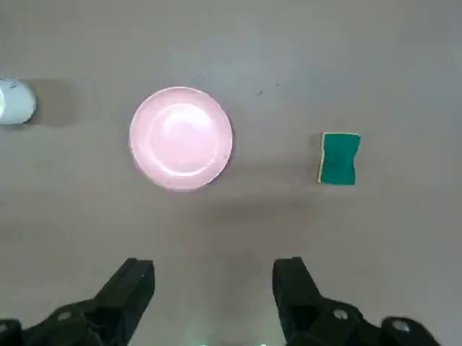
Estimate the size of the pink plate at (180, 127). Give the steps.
Actual size ≈ 20.4 cm
Opposite edges: (129, 138), (232, 138)
Size in pixels = 232 - 129 = 103 px
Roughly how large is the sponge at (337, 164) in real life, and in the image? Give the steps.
Actual size ≈ 10.2 cm
Opposite edges: (336, 184), (341, 132)
Size in pixels = √((341 - 336)² + (184 - 132)²) = 52 px
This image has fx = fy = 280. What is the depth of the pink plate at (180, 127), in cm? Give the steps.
Distance from the camera = focal length · actual size / size in pixels = 280 · 20.4 / 103 = 55.5 cm
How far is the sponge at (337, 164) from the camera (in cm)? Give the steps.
Distance from the camera = focal length · actual size / size in pixels = 280 · 10.2 / 52 = 54.9 cm
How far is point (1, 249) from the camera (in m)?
0.628
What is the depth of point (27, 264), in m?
0.633
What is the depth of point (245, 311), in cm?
63.2
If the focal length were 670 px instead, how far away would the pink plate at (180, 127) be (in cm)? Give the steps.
Distance from the camera = focal length · actual size / size in pixels = 670 · 20.4 / 103 = 132.7 cm
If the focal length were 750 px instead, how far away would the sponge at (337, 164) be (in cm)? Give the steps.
Distance from the camera = focal length · actual size / size in pixels = 750 · 10.2 / 52 = 147.1 cm
